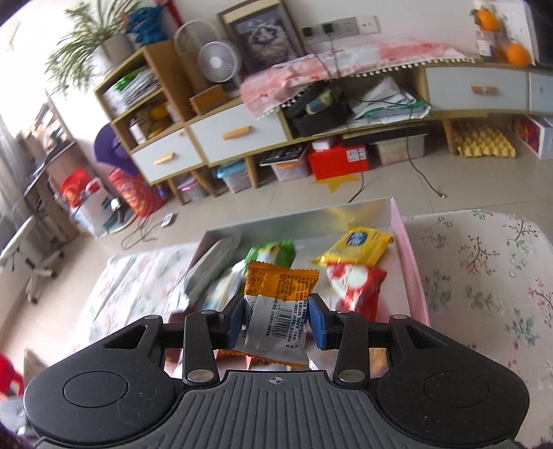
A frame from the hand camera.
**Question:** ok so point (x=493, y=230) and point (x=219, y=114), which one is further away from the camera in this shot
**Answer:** point (x=219, y=114)

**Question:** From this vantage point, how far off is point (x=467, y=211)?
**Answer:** 10.5 inches

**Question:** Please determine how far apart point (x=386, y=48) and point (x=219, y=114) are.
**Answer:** 25.9 inches

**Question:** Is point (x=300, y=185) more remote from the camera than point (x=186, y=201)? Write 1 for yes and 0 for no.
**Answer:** 0

